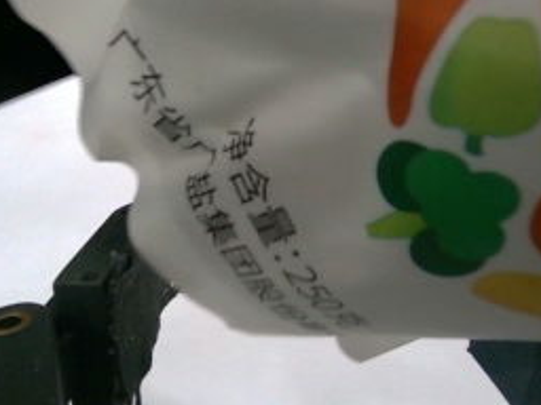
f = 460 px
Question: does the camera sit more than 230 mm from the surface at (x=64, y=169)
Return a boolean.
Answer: True

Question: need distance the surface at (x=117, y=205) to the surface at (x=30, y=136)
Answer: I get 131 mm.

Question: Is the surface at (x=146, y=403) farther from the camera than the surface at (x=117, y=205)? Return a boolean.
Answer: False

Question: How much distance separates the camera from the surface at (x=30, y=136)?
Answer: Roughly 336 mm.

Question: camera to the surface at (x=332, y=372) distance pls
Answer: It's roughly 166 mm from the lens.

